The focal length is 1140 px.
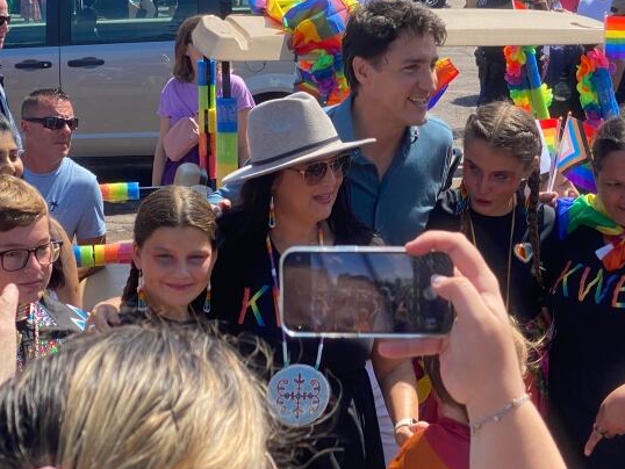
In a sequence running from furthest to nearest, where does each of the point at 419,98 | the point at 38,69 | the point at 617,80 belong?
the point at 38,69 > the point at 617,80 > the point at 419,98

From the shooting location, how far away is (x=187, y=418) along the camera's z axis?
1.35 metres

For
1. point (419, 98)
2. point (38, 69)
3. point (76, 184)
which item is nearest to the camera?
point (419, 98)

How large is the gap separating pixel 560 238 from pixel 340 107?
0.90m

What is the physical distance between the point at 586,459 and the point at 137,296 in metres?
1.41

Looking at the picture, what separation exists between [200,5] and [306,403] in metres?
6.27

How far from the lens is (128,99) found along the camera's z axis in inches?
343

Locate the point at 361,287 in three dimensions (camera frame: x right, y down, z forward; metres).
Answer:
(0.09, 0.10, 2.15)

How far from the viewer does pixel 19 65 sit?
8.56 meters

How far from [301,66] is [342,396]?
242 centimetres

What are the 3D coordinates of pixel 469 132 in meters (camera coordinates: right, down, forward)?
(0.50, -0.32, 3.56)

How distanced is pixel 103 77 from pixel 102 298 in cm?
466

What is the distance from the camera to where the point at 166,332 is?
5.06 ft

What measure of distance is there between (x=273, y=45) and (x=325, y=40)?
341mm

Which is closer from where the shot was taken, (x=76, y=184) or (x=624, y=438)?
(x=624, y=438)

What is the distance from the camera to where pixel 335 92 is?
520 centimetres

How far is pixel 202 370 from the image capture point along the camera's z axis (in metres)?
1.45

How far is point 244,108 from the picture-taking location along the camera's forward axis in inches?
241

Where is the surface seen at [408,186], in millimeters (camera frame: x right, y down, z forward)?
(312, -157, 3690)

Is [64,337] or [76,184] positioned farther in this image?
[76,184]

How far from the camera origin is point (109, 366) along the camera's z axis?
4.57 ft

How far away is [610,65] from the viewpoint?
6.40m

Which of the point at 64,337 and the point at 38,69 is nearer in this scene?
the point at 64,337
